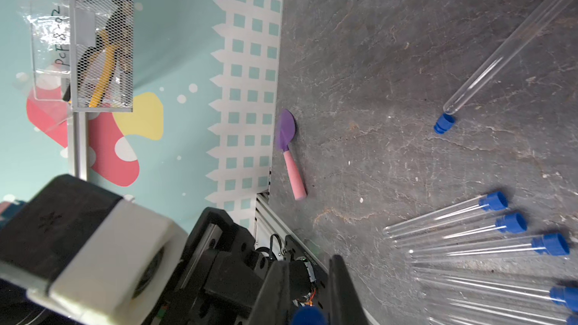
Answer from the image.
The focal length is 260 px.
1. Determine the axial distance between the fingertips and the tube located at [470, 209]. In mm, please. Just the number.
147
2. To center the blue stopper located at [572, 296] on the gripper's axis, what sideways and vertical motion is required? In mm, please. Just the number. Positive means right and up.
(+204, -104)
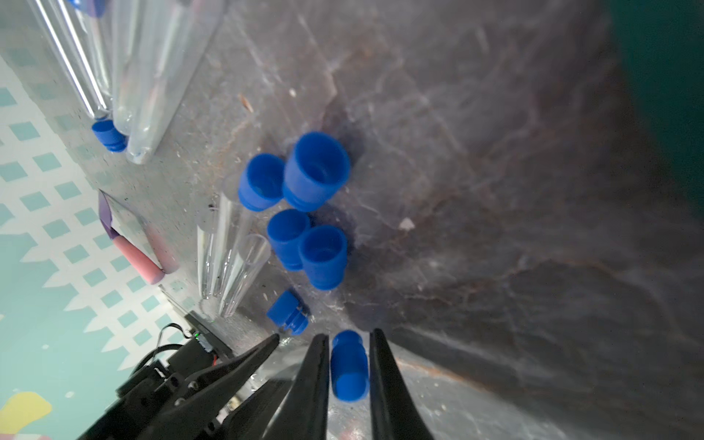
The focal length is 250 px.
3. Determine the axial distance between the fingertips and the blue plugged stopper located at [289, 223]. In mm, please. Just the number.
14
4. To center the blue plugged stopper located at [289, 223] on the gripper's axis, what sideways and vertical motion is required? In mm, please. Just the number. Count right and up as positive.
(-21, +45)
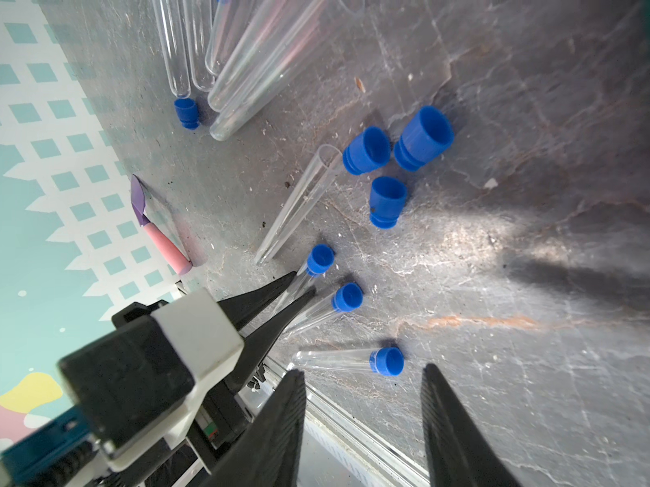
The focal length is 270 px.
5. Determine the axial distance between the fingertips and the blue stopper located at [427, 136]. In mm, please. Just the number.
32
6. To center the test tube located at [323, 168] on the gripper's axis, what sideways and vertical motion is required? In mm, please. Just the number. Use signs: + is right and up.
(-22, +51)
